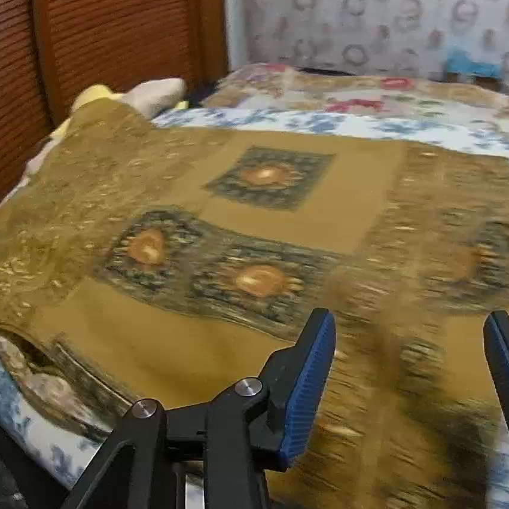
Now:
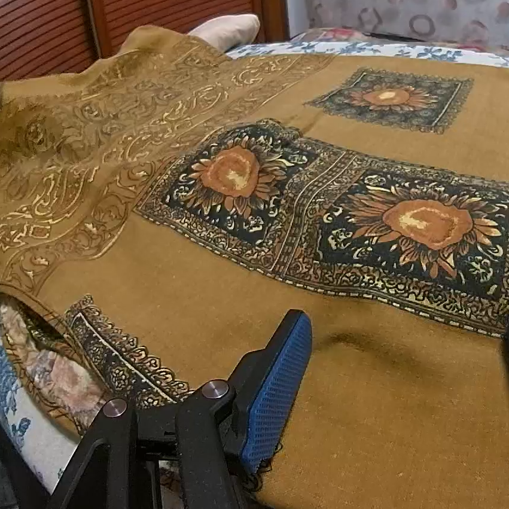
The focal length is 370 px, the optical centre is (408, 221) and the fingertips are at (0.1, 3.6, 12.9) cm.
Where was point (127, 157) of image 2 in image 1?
[77, 223]
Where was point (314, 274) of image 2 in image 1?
[189, 309]
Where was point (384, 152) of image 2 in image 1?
[247, 229]
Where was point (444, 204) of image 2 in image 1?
[274, 268]
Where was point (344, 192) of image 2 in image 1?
[213, 260]
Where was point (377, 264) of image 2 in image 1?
[223, 305]
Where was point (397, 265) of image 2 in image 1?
[233, 306]
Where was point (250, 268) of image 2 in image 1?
[155, 307]
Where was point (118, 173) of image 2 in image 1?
[73, 243]
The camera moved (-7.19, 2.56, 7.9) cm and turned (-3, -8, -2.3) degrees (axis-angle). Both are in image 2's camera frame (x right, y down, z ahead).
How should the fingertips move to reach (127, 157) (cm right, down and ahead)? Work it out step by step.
Same point in image 1: (77, 223)
Lens distortion: too large to triangulate
Depth by eye ≈ 19.5 cm
Right of the camera ≈ -19.1 cm
Down from the camera ≈ -4.4 cm
Offset = (right, down, depth) - fingertips = (-19.1, -4.4, 19.5) - (0.1, 3.6, 12.9) = (-19.2, -8.0, 6.6) cm
Would the fingertips close on that exact spot? no
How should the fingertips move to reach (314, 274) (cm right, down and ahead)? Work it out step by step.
Same point in image 1: (189, 309)
Lens distortion: too large to triangulate
Depth by eye ≈ 13.5 cm
Right of the camera = (x - centre x) × depth / focal length = (314 - 408) × 13.5 / 370 = -3.4 cm
Down from the camera = (y - centre y) × depth / focal length = (274 - 221) × 13.5 / 370 = 1.9 cm
Offset = (right, down, depth) - fingertips = (-3.4, 1.9, 13.5) - (0.1, 3.6, 12.9) = (-3.5, -1.7, 0.6) cm
Would the fingertips close on that exact spot? maybe
